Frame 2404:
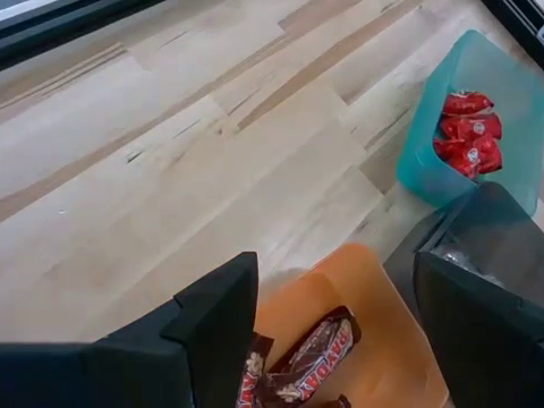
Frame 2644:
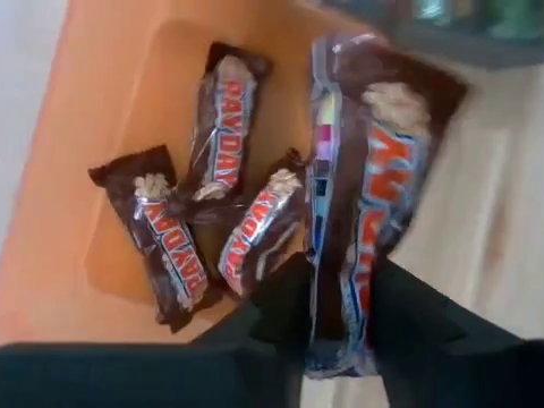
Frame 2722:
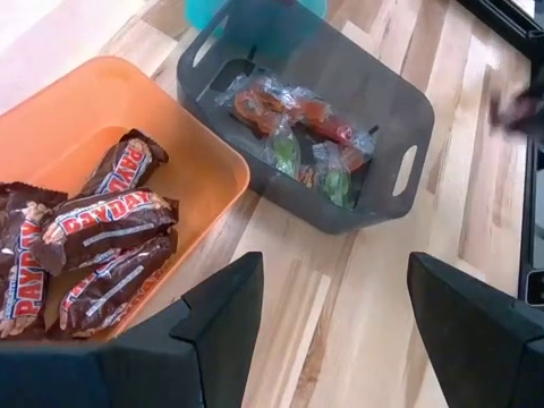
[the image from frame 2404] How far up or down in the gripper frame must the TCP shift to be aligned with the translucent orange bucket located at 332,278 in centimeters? down 10.9
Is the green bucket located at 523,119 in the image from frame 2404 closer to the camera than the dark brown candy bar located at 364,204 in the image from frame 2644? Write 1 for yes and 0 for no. 0
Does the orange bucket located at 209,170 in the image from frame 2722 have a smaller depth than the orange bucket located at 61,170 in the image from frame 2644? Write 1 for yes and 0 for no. 0
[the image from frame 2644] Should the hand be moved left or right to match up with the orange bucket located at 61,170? left
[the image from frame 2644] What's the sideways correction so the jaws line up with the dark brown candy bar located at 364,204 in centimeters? right 0.4
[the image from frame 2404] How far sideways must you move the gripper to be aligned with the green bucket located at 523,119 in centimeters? right 24.1
